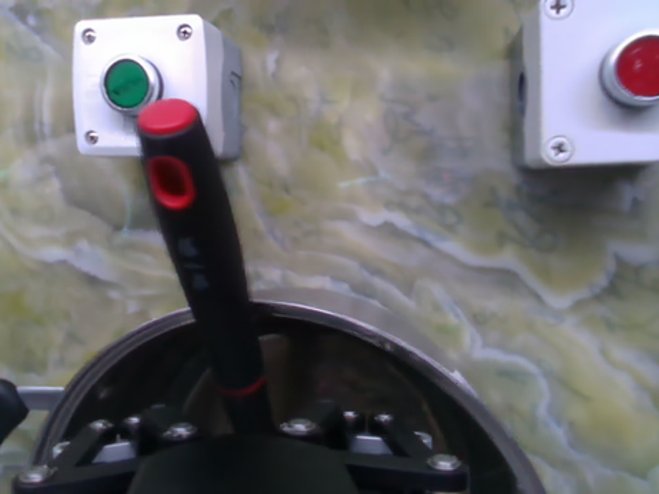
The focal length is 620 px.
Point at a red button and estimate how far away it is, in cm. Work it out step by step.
Pixel: (651, 56)
Edge pixels: (650, 36), (650, 96)
Apparent size = 96 - 36 = 60 px
Actual size ~ 2.3 cm
Depth = focal length * actual size / apparent size = 620 * 2.3 / 60 = 23.8 cm
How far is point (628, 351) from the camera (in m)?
0.34
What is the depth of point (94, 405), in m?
0.29
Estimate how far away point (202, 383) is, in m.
0.38
